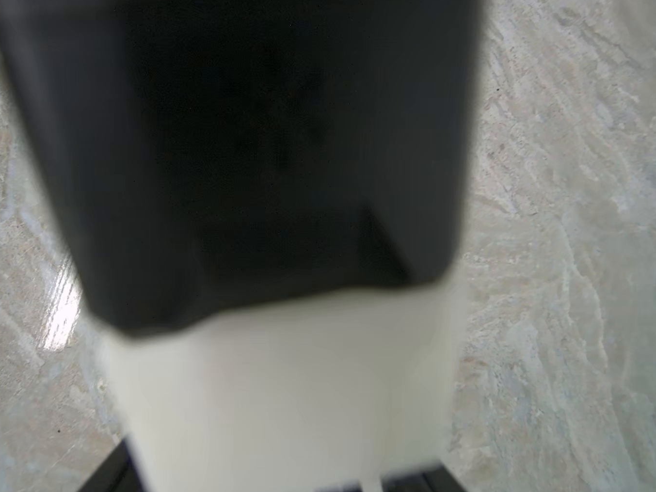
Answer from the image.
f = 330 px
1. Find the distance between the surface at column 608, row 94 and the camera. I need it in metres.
Around 0.366 m
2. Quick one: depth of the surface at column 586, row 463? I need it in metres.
Around 0.362 m
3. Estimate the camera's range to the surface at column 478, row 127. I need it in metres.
Around 0.330 m
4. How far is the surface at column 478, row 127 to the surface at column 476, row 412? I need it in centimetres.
Around 24.7 cm
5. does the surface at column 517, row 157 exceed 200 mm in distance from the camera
Yes
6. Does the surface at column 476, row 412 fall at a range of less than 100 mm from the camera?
No
